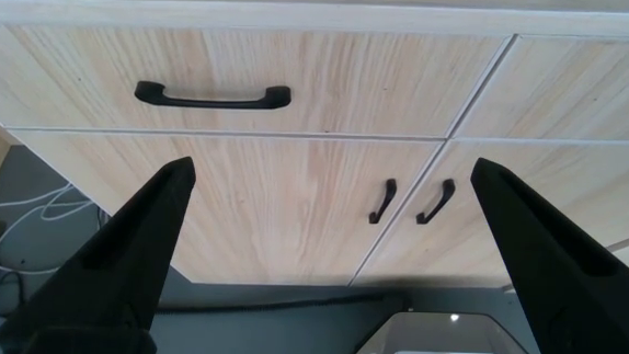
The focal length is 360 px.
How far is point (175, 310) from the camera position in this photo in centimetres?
94.5

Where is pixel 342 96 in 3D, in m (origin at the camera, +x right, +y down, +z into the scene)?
(0.024, -0.068, 0.311)

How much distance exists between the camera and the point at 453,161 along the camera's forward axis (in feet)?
1.325

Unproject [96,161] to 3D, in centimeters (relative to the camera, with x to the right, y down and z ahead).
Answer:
(-24.3, -1.7, 40.5)

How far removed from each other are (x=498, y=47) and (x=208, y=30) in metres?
0.205

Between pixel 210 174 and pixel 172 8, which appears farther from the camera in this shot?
pixel 210 174

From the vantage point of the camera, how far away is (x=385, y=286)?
0.954 m

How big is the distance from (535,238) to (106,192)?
0.495 metres

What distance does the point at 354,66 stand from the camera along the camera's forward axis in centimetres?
28.0

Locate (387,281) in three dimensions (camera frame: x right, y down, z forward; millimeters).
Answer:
(182, 258, 903)

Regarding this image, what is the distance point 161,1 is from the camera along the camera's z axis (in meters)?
0.228

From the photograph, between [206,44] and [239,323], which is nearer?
[206,44]

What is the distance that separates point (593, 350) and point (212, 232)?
0.577 m

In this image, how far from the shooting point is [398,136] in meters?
0.361

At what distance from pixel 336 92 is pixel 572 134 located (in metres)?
0.242

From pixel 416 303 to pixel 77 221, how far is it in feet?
3.212

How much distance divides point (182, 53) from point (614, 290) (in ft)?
0.900

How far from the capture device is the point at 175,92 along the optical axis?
1.001 ft

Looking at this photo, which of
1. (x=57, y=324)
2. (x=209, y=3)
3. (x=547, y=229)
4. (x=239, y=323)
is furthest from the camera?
(x=239, y=323)

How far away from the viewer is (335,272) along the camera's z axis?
0.825m

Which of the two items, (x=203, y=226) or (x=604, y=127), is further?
(x=203, y=226)

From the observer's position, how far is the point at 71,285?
0.246ft

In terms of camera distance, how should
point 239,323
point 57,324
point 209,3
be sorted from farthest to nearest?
point 239,323 > point 209,3 > point 57,324
